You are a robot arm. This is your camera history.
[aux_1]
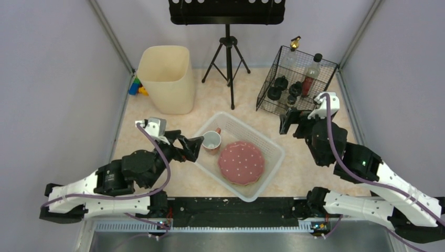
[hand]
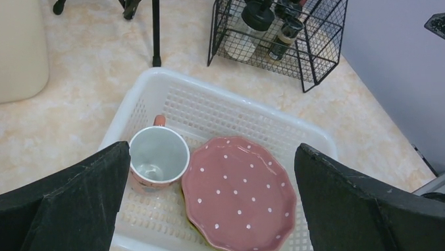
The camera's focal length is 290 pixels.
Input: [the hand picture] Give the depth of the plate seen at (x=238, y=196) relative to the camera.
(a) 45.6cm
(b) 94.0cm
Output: a
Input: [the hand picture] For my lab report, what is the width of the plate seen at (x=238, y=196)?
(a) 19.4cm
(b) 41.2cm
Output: a
